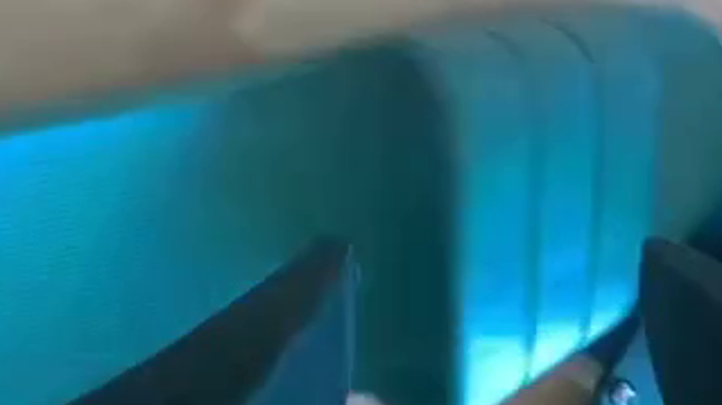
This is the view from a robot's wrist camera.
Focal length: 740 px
* **3D dist point <428, 390> to the slide at <399, 227> (m):** 0.044
* **the slide at <399, 227> depth (from camera) (m):** 0.193
* **point <356, 170> ↔ point <336, 218> distance (m):** 0.014
